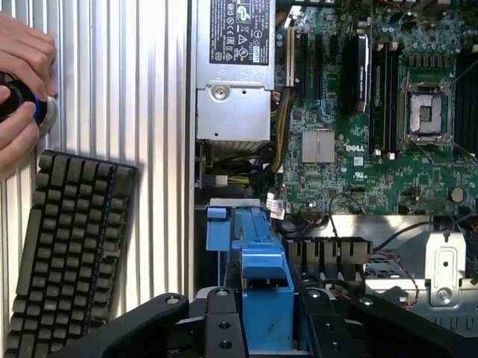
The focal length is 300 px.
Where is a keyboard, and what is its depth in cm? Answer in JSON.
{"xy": [67, 245], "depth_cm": 38.4}
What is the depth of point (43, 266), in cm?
38.0
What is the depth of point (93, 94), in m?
0.41
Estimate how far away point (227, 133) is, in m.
0.25
